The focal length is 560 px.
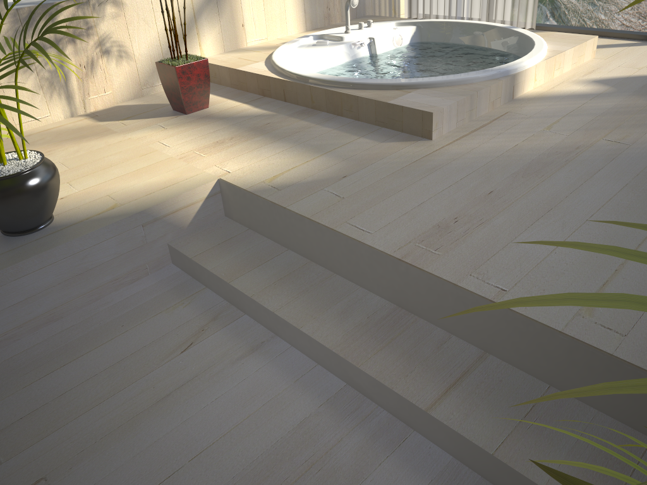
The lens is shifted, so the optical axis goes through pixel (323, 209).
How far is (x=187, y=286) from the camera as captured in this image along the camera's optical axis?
2048 mm

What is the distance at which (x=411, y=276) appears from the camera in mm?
1617

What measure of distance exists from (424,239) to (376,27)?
2551 millimetres

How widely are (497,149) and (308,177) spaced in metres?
0.78

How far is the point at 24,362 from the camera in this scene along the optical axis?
175 centimetres

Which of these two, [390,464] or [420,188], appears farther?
[420,188]

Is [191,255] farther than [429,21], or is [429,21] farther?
[429,21]

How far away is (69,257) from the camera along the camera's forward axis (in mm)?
1884

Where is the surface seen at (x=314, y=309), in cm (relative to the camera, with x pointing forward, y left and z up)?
(173, 3, -31)

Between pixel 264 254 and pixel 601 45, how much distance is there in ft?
9.29

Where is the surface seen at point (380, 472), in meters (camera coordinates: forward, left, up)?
(1.32, -0.13, -0.62)

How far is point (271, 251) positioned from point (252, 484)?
87 cm

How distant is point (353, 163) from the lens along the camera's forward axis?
2.26m

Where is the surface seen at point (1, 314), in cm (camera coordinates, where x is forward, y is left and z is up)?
(178, 103, -34)

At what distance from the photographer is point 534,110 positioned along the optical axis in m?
2.65

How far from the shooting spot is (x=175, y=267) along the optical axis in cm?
216

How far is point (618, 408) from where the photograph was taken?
4.18 ft

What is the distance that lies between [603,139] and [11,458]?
91.3 inches

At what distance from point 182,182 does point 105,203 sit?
11.7 inches

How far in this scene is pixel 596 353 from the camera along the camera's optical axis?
1.26 meters

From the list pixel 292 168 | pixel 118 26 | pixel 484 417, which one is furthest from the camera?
pixel 118 26

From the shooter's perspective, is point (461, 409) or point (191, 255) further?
point (191, 255)

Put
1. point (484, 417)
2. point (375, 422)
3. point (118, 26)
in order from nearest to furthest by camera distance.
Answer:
point (484, 417)
point (375, 422)
point (118, 26)
